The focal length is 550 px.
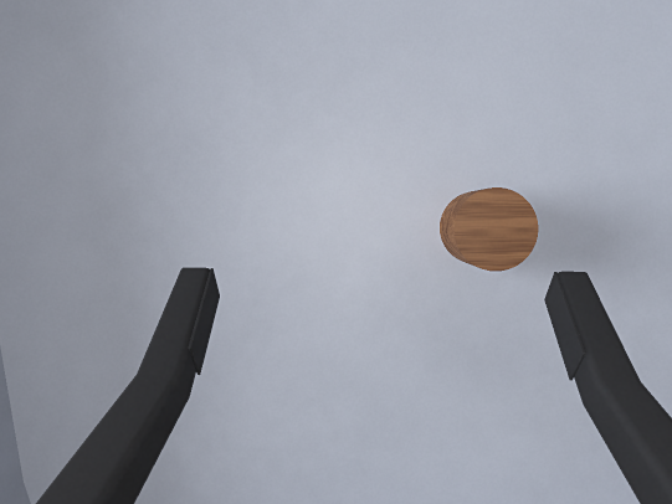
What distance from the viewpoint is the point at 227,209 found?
17.3 cm

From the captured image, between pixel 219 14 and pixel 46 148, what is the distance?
0.223 ft

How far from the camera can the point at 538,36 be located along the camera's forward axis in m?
0.168

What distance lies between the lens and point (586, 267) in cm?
17.3

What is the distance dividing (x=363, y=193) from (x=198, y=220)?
52mm

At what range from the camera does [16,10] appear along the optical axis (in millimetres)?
170

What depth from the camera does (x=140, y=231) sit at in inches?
6.85

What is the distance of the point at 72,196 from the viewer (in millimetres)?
174

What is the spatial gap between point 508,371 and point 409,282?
0.140 ft

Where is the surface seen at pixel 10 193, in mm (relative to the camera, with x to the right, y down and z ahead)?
(-102, -18, 174)

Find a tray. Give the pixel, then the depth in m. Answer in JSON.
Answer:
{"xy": [332, 226], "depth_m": 0.173}

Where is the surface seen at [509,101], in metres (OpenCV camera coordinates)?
(0.054, -0.047, 0.170)

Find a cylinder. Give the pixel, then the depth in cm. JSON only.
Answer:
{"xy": [490, 229], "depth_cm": 14.9}

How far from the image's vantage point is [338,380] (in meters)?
0.176

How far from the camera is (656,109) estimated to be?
169mm

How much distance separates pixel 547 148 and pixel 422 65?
47 millimetres
